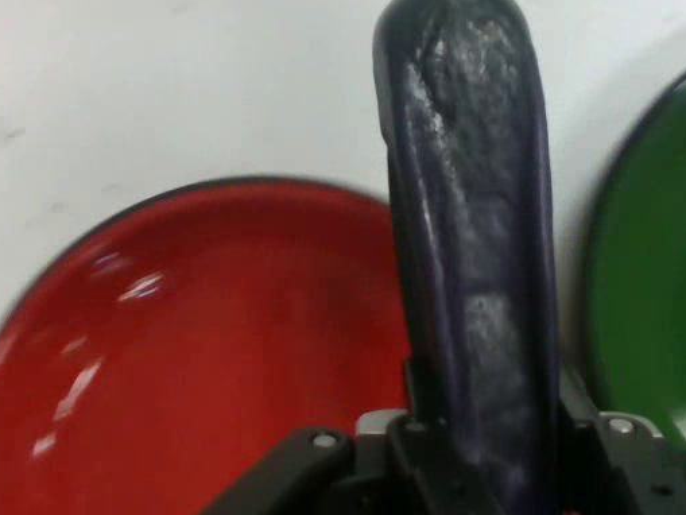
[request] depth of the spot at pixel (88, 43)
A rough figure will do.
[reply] about 369 millimeters
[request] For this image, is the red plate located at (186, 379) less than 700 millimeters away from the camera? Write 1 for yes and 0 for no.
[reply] 1
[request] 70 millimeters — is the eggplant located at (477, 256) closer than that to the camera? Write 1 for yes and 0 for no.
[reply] 0
